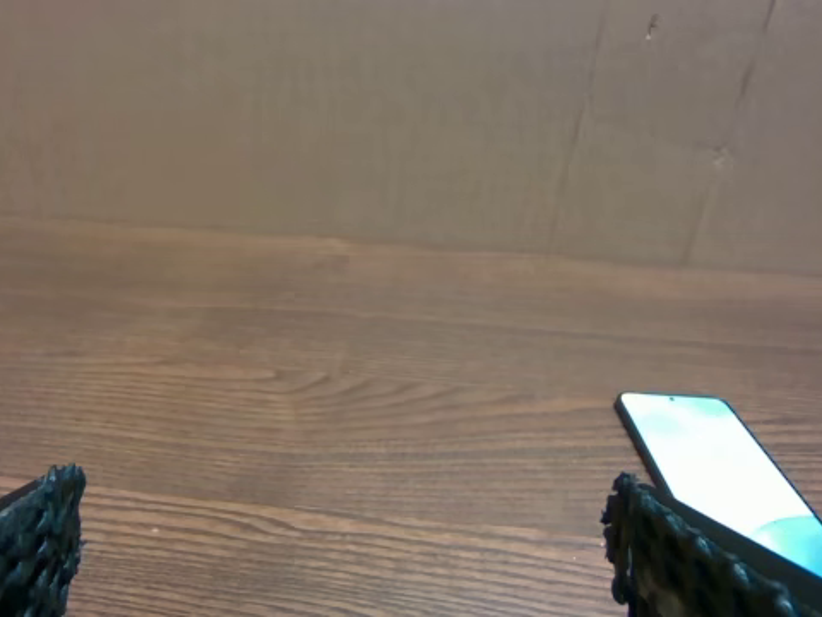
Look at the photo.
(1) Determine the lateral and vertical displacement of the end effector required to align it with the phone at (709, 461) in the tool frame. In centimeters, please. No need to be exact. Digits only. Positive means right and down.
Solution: [22, 16]
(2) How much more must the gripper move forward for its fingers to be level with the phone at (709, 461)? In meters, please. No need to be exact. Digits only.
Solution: 0.19
